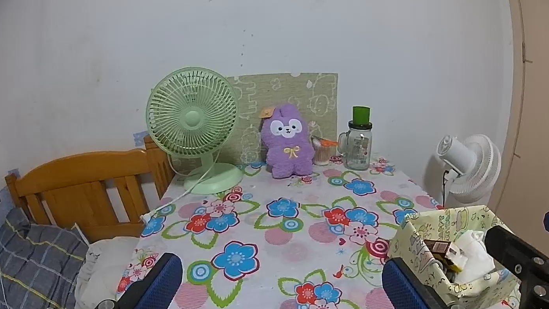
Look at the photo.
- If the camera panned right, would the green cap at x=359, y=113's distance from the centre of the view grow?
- No
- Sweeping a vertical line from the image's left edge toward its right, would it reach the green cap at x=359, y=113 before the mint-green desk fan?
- No
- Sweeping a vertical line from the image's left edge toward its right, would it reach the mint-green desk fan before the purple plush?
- Yes
